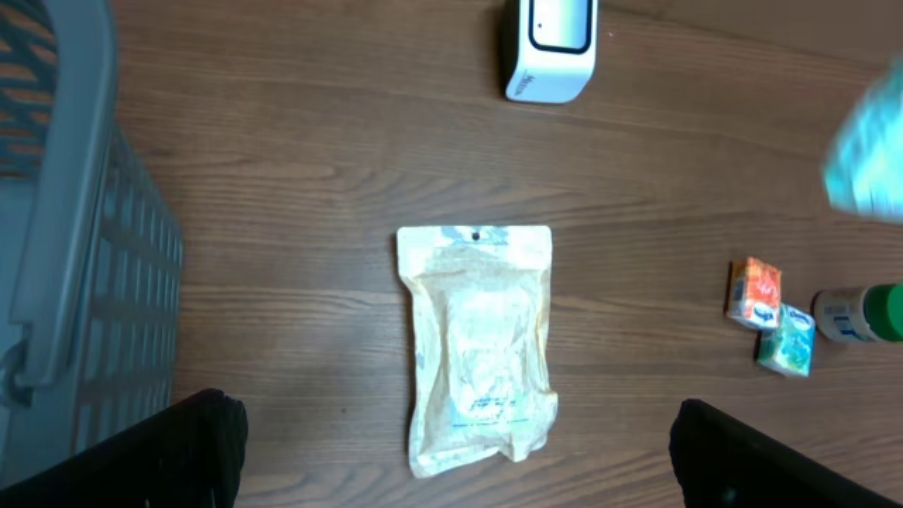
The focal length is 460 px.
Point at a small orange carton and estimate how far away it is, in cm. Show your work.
Pixel: (754, 304)
Endpoints: (752, 326), (758, 260)
Apparent size = sqrt((758 - 752)^2 + (326 - 260)^2) = 66 px
Actual size: about 8.0 cm
Depth = focal length * actual size / apparent size = 460 * 8.0 / 66 = 55.8 cm
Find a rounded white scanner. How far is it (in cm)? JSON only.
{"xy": [550, 26], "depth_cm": 46.9}
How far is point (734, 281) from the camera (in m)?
0.548
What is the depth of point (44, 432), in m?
0.159
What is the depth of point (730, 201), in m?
0.583
